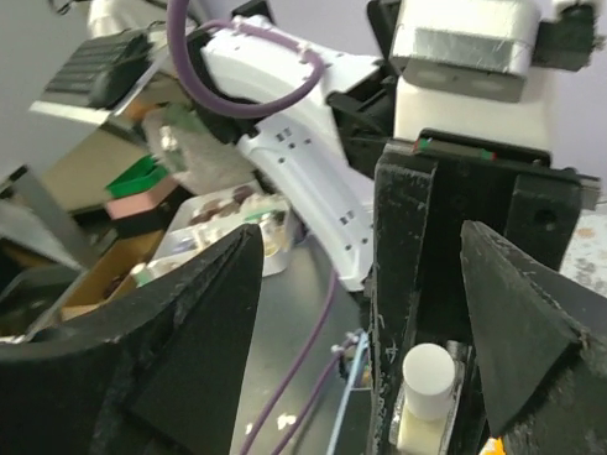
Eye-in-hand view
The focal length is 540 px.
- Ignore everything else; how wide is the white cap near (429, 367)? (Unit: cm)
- 1.6cm wide.
